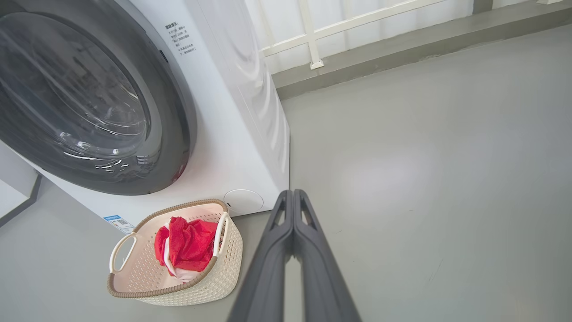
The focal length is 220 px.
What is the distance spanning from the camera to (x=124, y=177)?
1.717 feet

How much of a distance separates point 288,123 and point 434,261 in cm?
72.0

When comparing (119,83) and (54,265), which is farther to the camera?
(54,265)

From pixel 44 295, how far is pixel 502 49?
2114mm

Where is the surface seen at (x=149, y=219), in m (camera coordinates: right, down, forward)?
(-0.383, 0.119, 0.623)

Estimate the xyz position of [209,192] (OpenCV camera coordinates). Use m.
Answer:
(-0.206, 0.040, 0.604)

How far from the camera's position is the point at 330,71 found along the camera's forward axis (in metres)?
1.154

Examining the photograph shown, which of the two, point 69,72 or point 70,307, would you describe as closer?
point 69,72

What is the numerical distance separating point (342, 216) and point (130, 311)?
0.642 m

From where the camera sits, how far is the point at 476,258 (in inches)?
16.90

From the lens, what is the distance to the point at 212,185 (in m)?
0.585

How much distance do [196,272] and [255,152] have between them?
31.6cm

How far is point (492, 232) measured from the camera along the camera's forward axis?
1.478 ft

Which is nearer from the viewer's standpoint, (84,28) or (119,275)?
(84,28)

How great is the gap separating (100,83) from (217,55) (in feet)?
0.838

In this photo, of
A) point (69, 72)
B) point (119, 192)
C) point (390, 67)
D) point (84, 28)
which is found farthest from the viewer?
point (390, 67)

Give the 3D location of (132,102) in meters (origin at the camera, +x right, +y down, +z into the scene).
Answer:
(-0.314, -0.158, 0.451)

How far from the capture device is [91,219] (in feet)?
3.272

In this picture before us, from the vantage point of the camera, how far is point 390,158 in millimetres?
692

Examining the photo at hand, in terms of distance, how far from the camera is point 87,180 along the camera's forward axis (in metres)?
0.535

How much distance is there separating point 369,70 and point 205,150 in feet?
3.299

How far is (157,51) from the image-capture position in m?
0.340

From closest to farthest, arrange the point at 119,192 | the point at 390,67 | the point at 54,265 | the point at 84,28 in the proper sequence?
the point at 84,28, the point at 119,192, the point at 54,265, the point at 390,67
